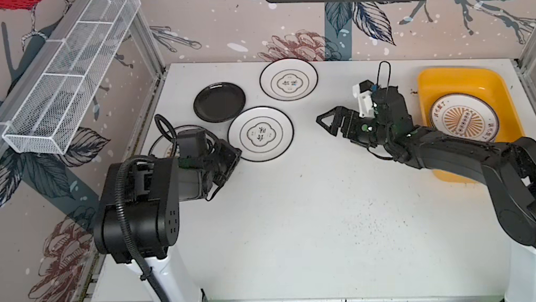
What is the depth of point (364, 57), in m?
1.246
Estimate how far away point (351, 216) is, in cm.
90.7
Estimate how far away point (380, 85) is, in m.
0.884
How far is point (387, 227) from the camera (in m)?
0.893
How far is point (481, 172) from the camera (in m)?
0.541
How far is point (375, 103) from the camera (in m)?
0.769
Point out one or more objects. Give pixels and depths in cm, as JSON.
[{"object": "small black plate", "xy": [219, 101], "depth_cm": 112.7}, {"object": "white plate", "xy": [283, 79], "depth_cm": 118.4}]
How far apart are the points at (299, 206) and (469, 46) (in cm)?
73.5
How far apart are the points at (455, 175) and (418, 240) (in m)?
0.302
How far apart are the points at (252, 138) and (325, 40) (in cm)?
38.6
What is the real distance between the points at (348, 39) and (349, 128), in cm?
44.3
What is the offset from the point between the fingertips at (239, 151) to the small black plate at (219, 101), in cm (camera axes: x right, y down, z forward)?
-8.5, -13.0, 11.3
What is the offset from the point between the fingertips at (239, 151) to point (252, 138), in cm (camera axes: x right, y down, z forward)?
2.7, -3.3, 3.0
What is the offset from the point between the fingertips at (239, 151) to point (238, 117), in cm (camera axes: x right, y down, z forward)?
-1.5, -8.8, 5.5
